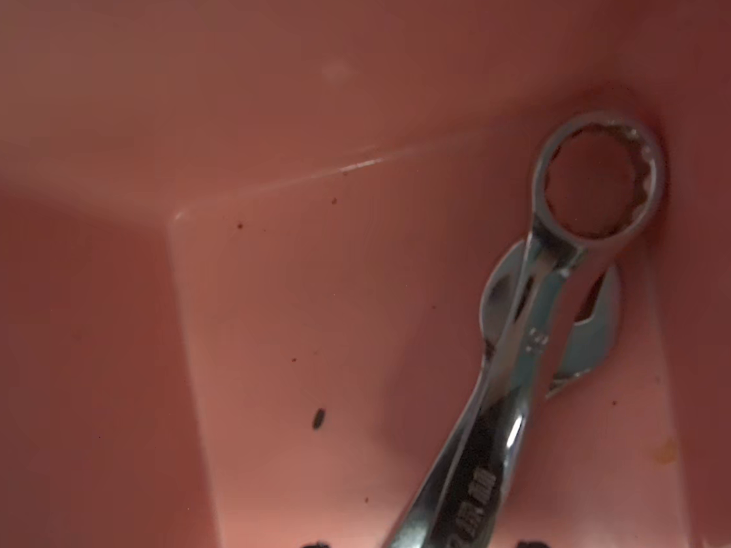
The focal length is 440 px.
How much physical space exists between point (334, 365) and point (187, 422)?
51 mm

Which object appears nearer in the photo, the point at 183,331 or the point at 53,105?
the point at 53,105

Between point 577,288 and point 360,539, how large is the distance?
0.095 metres

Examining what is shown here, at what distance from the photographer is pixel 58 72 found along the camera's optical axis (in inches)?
3.51

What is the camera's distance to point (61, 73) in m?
0.090

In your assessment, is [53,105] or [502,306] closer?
[53,105]

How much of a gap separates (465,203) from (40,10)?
0.097 metres

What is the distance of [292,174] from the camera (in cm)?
14.0

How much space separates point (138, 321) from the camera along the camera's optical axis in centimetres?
13.3

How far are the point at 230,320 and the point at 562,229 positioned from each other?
104mm

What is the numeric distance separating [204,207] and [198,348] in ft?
0.142

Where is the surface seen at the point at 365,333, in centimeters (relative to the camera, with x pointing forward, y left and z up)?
(13.4, -0.1, -1.7)

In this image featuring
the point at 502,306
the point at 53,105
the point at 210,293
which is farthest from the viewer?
the point at 210,293

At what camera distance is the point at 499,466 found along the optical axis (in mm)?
112

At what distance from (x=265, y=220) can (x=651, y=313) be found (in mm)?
116

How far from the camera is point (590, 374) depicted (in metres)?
0.117

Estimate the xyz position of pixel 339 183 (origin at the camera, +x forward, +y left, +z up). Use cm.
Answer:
(13.9, 0.7, 2.5)

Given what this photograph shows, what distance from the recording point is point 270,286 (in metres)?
0.144

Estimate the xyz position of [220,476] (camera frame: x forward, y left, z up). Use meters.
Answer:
(0.143, 0.047, -0.063)

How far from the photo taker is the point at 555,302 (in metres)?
0.111

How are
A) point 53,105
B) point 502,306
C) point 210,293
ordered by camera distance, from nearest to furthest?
1. point 53,105
2. point 502,306
3. point 210,293

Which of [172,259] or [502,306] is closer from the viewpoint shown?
[502,306]

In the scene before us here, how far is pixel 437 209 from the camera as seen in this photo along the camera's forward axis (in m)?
0.130
